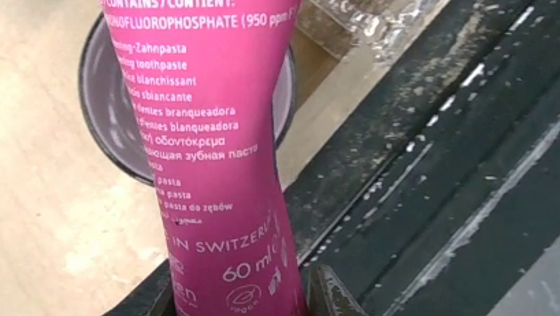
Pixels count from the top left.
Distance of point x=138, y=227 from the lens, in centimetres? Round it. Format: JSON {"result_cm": 36}
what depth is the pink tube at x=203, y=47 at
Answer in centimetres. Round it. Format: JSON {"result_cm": 8}
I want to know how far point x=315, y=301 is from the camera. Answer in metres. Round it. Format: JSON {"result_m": 0.12}
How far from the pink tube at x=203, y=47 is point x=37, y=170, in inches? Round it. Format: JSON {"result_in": 12}
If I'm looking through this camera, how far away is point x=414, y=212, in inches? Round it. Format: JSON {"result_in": 14}
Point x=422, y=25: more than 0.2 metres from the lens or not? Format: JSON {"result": true}
